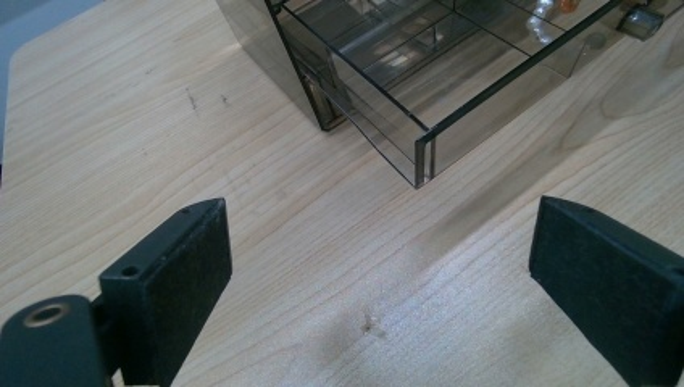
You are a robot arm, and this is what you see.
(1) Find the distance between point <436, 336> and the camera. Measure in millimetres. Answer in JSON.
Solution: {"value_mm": 129}
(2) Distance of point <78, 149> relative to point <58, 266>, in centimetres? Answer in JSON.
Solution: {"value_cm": 10.0}
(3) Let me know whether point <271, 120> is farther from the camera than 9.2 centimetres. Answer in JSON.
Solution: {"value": true}
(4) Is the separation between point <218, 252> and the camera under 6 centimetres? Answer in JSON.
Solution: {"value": false}
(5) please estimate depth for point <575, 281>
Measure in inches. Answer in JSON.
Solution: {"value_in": 2.7}
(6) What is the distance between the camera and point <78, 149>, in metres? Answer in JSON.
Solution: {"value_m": 0.253}
